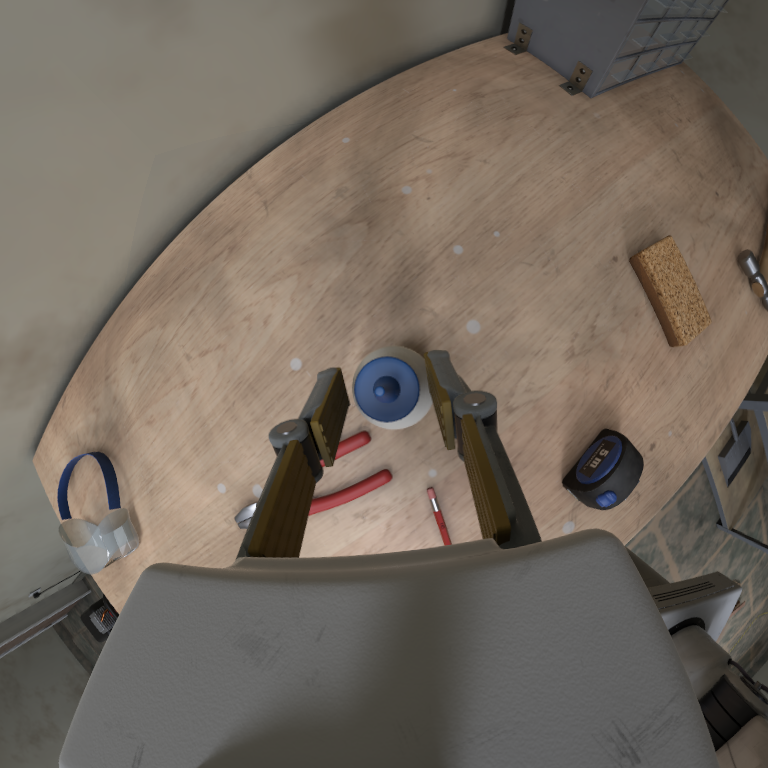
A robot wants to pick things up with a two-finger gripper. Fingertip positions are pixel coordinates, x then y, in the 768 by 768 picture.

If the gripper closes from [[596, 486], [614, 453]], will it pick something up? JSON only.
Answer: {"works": false, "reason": "too_narrow"}

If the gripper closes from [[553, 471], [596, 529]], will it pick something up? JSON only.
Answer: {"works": false, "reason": "slips"}

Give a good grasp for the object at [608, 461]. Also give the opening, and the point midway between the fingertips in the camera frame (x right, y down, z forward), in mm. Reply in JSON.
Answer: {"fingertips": [[584, 509], [625, 429]], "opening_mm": 82, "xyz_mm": [201, 78, 254]}

